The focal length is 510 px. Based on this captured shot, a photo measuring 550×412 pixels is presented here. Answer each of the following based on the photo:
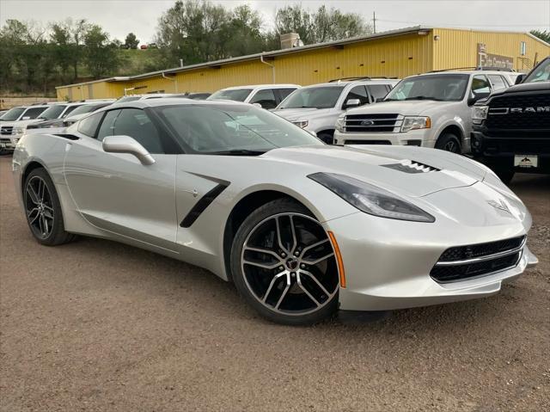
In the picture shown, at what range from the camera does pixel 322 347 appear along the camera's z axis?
2748 millimetres

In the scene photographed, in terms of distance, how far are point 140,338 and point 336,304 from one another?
113 centimetres

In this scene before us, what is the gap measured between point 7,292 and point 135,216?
1.07 m

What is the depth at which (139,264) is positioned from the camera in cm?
429

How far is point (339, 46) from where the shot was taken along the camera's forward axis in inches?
849

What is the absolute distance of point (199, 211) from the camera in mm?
3330

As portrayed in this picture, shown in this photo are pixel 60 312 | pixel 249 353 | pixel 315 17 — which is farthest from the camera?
pixel 315 17

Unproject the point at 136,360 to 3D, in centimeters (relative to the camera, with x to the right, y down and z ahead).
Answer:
(-72, 81, 268)

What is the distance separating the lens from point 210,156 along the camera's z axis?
3.45 m

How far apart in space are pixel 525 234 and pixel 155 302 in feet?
7.75

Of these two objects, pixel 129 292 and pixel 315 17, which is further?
pixel 315 17

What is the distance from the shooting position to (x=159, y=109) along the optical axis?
4008 mm

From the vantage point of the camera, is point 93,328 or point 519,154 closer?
point 93,328

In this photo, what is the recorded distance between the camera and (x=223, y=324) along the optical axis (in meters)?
3.09

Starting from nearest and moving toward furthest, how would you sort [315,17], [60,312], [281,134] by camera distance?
[60,312], [281,134], [315,17]

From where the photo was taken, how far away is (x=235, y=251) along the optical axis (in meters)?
3.10

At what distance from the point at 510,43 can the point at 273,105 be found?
17.6 meters

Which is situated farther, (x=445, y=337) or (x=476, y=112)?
(x=476, y=112)

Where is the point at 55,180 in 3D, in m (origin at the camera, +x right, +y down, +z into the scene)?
(-1.99, -0.23, 4.66)

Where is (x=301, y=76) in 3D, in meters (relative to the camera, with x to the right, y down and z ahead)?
(1.22, -6.02, 23.88)

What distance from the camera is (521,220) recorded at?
10.0 ft

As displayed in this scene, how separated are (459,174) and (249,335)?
1.75 meters

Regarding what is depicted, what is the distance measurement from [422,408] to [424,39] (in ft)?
59.7
